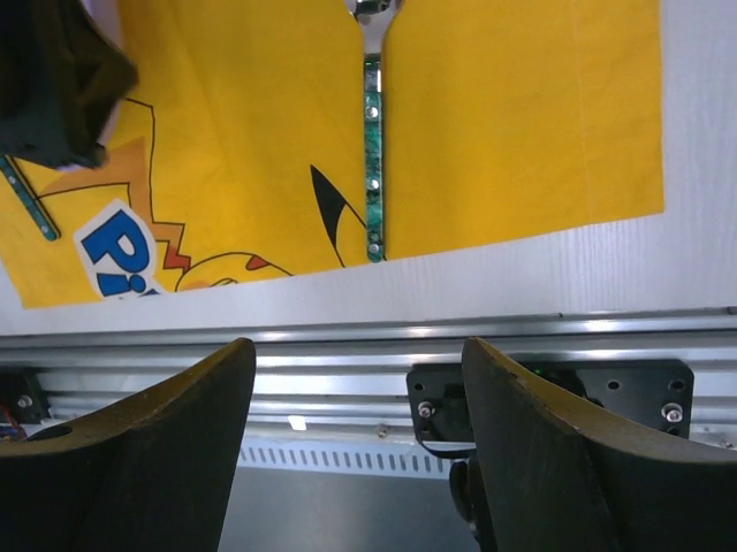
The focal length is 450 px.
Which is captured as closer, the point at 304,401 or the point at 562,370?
the point at 562,370

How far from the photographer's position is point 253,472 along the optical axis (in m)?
0.458

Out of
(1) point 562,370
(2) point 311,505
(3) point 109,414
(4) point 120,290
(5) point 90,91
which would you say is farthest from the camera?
(2) point 311,505

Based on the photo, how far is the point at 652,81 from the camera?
25.4 centimetres

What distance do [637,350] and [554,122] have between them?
0.551ft

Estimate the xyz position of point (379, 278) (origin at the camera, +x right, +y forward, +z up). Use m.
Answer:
(0.008, 0.345, 0.001)

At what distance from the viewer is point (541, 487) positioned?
0.267 ft

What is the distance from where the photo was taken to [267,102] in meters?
0.311

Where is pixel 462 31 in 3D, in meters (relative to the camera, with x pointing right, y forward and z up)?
(0.056, 0.267, 0.148)

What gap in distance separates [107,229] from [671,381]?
1.509 feet

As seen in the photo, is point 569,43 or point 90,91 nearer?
point 90,91

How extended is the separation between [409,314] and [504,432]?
0.248 m

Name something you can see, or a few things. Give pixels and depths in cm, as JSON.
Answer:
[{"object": "yellow cartoon-print mat", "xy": [517, 115], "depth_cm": 27.7}, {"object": "green-handled spoon", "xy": [372, 150], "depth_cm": 30.1}]

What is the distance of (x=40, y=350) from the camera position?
1.550ft

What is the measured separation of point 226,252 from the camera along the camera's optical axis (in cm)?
36.7

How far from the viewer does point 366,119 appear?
294 mm

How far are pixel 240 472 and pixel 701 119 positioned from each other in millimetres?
482

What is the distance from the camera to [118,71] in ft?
0.802
